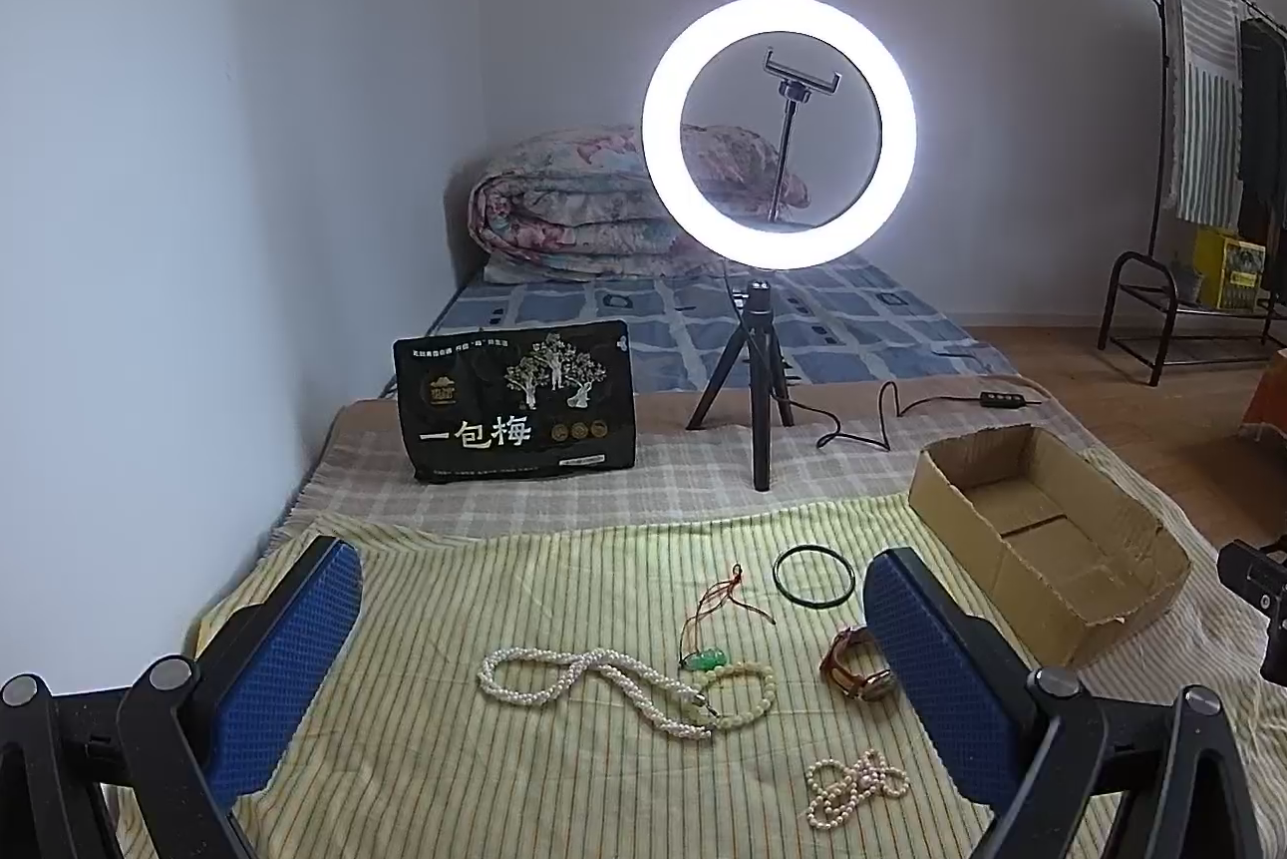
Input: I'd like to know the width of the black packet @ (494, 402). (Unit: centimeters) Just the number.
Output: 14.8
Input: Give the true size of the black packet @ (494, 402) along its longest axis. (Unit: centimeters) Just the number.
Output: 23.5
Input: Give the depth of the cardboard box @ (1071, 560) relative to the camera. (Unit: centimeters) Just the number.
Output: 42.0
